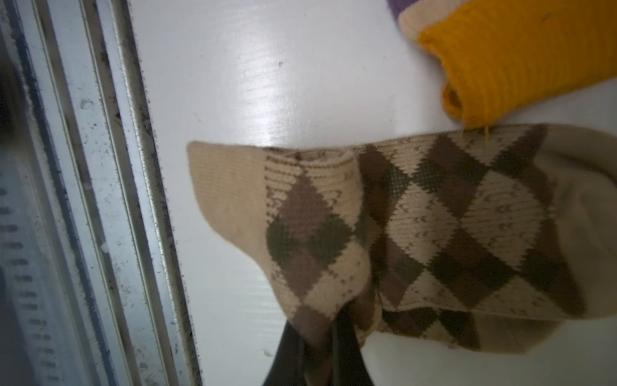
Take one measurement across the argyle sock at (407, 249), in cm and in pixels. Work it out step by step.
Physical span ≈ 8.5 cm
Edge pixels: (401, 138), (412, 337)
Span in pixels = √((412 − 401)² + (337 − 138)²) = 199 px
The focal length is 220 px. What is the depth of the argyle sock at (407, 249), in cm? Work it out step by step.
Depth = focal length × physical span ÷ span in pixels = 220 × 8.5 ÷ 199 = 9.4 cm
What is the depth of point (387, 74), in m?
0.10
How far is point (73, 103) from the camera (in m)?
0.12
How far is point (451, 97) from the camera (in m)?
0.09
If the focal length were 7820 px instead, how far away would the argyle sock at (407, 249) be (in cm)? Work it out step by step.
Depth = focal length × physical span ÷ span in pixels = 7820 × 8.5 ÷ 199 = 334.0 cm
